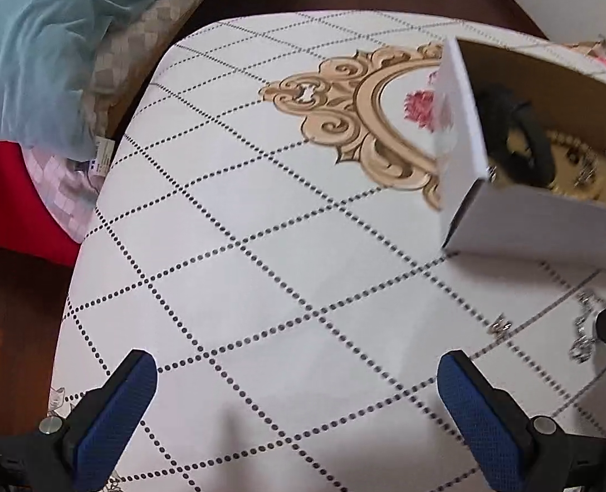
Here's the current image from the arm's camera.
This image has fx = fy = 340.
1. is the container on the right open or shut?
It's open at the top, with items visible inside.
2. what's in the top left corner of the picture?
light blue fabric
3. Estimate the camera's range to pixel (402, 192). Answer in m.
0.206
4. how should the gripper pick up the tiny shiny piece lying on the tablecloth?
Come down slowly and pinch it gently with the fingertips, since it's small and looks delicate.
5. Please tell me the depth of the point at (42, 31) as seen from the camera. Answer in m.
0.218
